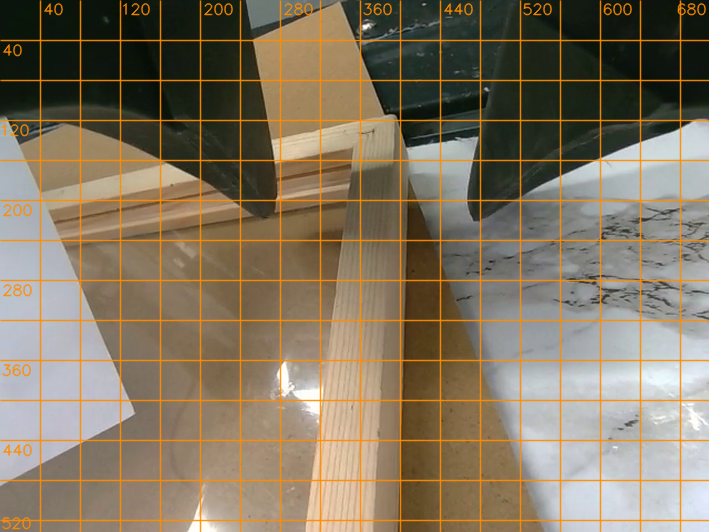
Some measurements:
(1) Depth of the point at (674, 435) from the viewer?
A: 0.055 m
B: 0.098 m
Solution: B: 0.098 m
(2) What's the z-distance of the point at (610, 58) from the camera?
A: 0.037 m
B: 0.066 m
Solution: B: 0.066 m
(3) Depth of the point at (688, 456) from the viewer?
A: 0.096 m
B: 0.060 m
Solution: A: 0.096 m
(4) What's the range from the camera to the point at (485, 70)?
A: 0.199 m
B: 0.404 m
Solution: A: 0.199 m
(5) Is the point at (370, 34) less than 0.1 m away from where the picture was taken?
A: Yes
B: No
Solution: B: No
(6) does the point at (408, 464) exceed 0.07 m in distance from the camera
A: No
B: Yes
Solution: B: Yes
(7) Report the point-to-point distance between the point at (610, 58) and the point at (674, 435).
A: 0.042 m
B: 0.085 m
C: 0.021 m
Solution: B: 0.085 m
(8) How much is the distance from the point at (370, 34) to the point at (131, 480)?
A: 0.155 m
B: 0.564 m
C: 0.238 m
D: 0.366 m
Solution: C: 0.238 m
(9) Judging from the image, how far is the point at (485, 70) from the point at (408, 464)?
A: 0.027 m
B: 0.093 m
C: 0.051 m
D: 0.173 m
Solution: D: 0.173 m
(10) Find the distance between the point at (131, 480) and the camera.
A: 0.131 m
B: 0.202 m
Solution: A: 0.131 m
